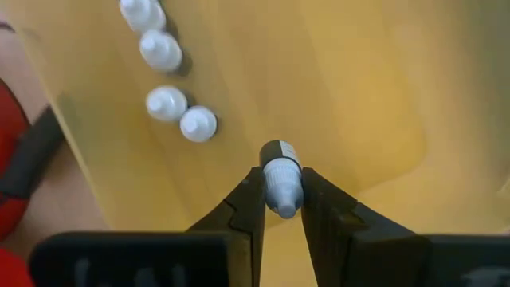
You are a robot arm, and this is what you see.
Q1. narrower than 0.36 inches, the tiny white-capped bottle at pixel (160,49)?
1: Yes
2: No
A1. 2

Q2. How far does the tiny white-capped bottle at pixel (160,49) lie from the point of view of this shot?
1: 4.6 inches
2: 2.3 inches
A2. 1

